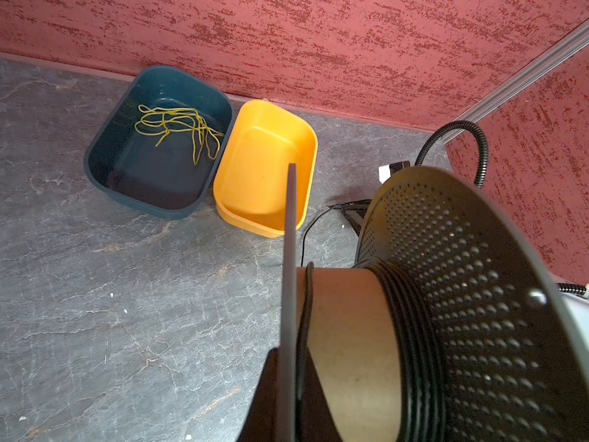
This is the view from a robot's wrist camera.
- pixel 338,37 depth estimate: 47.9cm
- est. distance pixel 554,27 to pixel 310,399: 85.9cm
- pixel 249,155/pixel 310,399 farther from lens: pixel 249,155
